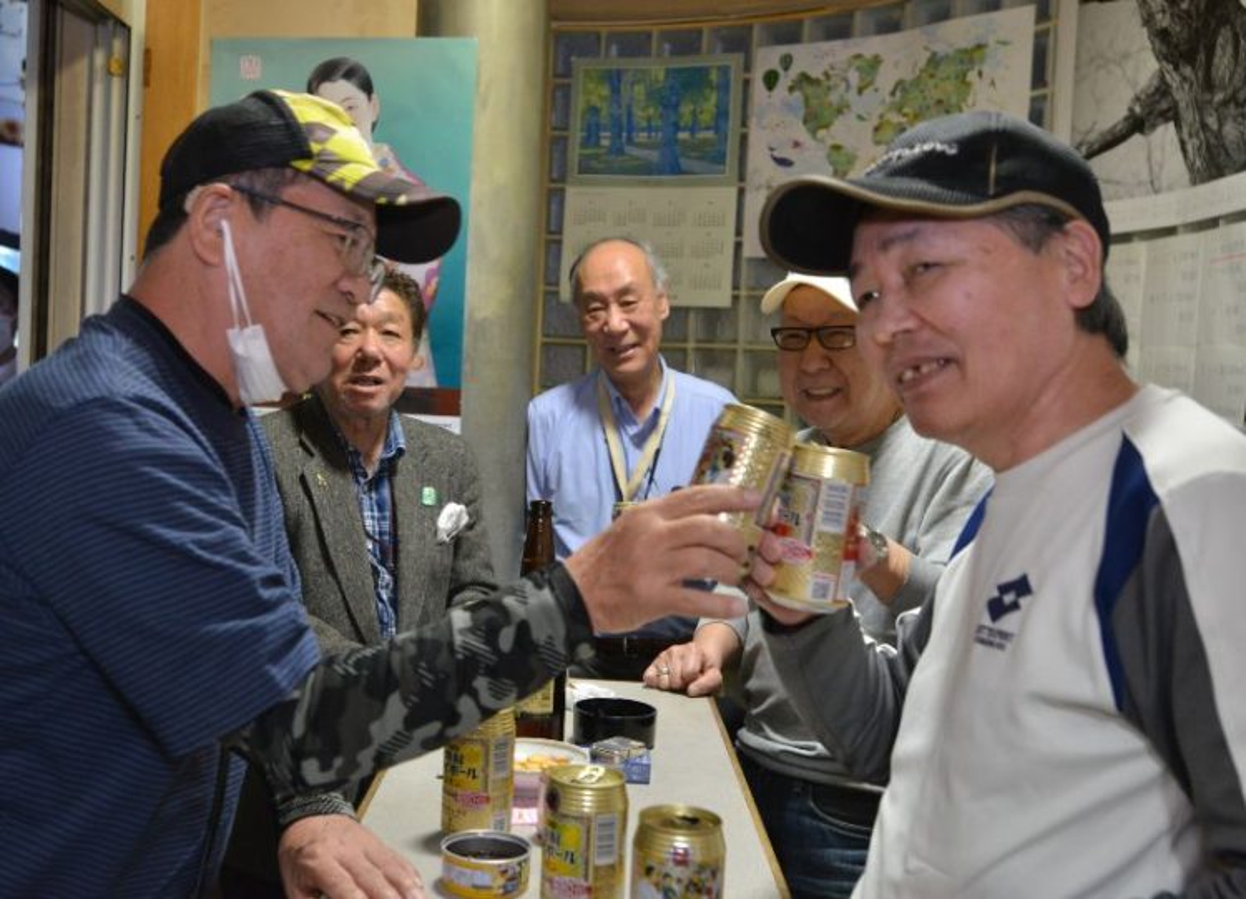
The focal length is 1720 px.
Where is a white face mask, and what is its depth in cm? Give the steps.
Location: (248, 339)
Endpoints: (221, 221), (263, 401)
Size in pixels = √((263 − 221)² + (401 − 221)²) = 185 px
Actual size ≈ 16.4 cm
Distance = focal length × actual size / size in pixels = 1720 × 16.4 / 185 = 152.5 cm
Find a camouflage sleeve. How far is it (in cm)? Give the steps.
Location: (417, 685)
Endpoints: (258, 765), (580, 605)
Size in pixels = √((580 − 258)² + (765 − 605)²) = 360 px
Actual size ≈ 28.9 cm
Distance = focal length × actual size / size in pixels = 1720 × 28.9 / 360 = 138.1 cm
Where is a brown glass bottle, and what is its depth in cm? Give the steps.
Location: (555, 690)
Endpoints: (539, 501), (542, 738)
Size in pixels = √((542 − 539)² + (738 − 501)²) = 237 px
Actual size ≈ 27.7 cm
Distance = focal length × actual size / size in pixels = 1720 × 27.7 / 237 = 201.0 cm
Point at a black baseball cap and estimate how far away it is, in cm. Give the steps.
Location: (931, 188)
Endpoints: (761, 221), (1080, 158)
Size in pixels = √((1080 − 761)² + (221 − 158)²) = 325 px
Actual size ≈ 25.9 cm
Distance = focal length × actual size / size in pixels = 1720 × 25.9 / 325 = 137.1 cm
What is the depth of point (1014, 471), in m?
1.389
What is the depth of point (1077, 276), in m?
1.386
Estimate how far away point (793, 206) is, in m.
1.522
